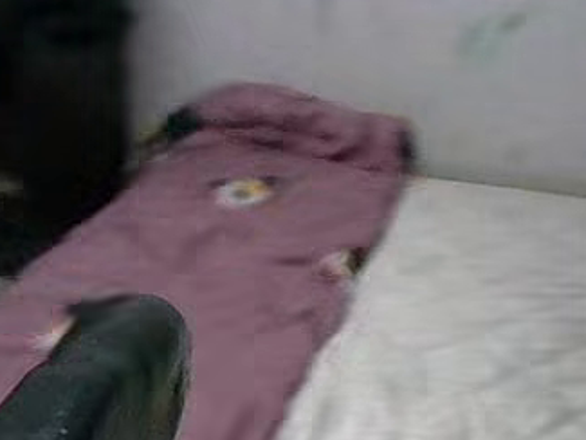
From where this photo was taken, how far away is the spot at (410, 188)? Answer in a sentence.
Relative to the camera, the spot at (410, 188) sits at a depth of 53.6 inches.

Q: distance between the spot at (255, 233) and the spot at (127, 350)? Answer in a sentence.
The vector from the spot at (255, 233) to the spot at (127, 350) has a length of 39.5 inches.

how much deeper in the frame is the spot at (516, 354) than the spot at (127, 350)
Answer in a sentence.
Behind the spot at (127, 350), at a greater camera distance, sits the spot at (516, 354), by 30.1 inches.

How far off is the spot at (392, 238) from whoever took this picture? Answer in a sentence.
From the viewpoint of this photo, the spot at (392, 238) is 45.4 inches away.

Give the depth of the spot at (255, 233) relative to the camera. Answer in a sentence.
In camera coordinates, the spot at (255, 233) has a depth of 42.8 inches.

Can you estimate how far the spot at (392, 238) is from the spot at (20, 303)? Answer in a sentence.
Between the spot at (20, 303) and the spot at (392, 238), the distance is 21.3 inches.

